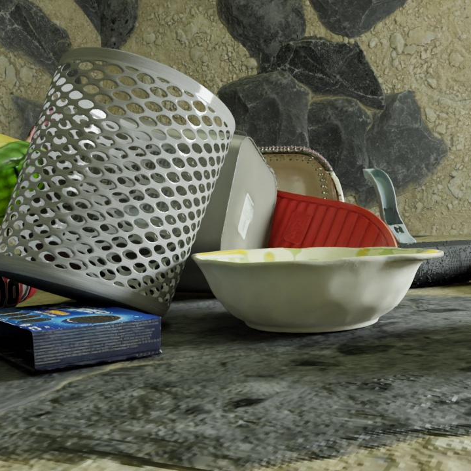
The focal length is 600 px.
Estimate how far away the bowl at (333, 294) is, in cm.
49.6
